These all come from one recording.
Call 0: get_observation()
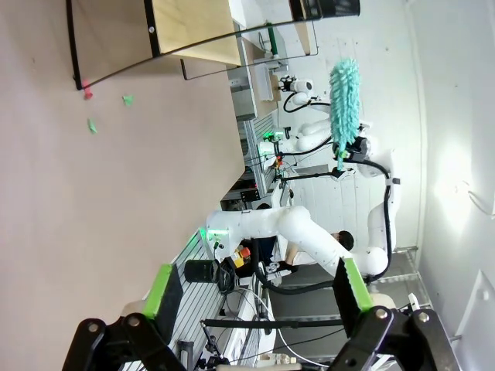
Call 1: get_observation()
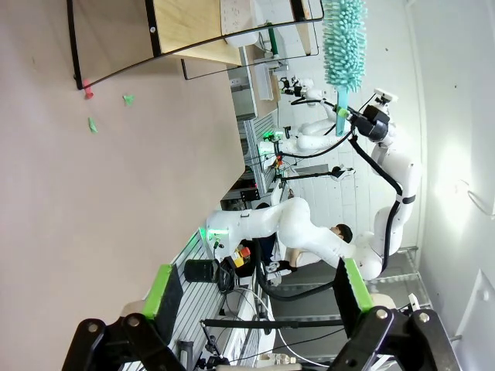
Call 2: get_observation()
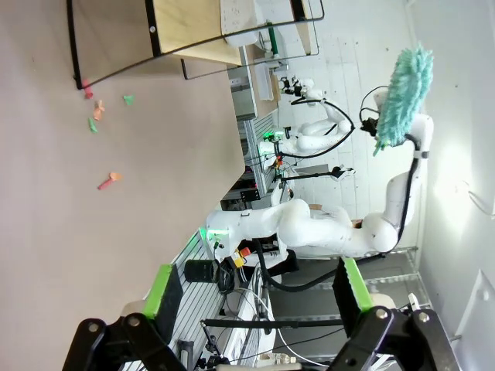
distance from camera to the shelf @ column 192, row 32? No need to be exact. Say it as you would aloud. Thirty-nine centimetres
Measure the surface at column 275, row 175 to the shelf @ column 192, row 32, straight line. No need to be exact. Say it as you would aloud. Two hundred thirteen centimetres
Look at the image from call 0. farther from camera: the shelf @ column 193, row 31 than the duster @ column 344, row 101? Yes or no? No
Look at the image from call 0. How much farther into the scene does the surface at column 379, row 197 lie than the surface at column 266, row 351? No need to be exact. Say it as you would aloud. Two hundred ten centimetres
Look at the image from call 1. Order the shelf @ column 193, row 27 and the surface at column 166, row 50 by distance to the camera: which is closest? The surface at column 166, row 50
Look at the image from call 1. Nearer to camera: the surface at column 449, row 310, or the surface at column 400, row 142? The surface at column 400, row 142
